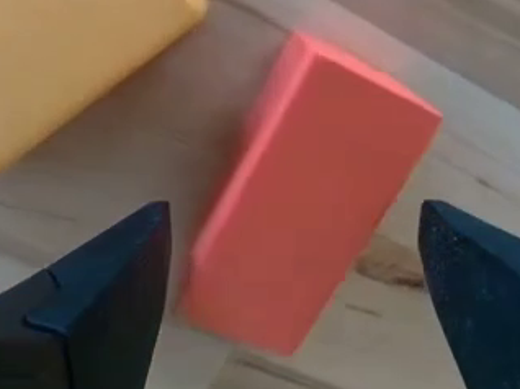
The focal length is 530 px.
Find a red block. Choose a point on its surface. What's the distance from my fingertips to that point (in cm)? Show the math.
Where the fingertips would meet: pixel (302, 221), depth ≈ 10.9 cm
Red block: pixel (340, 125), depth ≈ 9.6 cm
Forward = object depth - fingertip depth = 9.6 - 10.9 = -1.3 cm
Right of the fingertips ≈ 0.6 cm
Down from the fingertips ≈ -2.0 cm
Straight-line distance = √(forward² + right² + down²) = √((-1.3)² + 0.6² + (-2.0)²) = 2.5 cm
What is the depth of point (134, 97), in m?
0.123
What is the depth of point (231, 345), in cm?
14.5
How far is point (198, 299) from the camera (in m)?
0.106
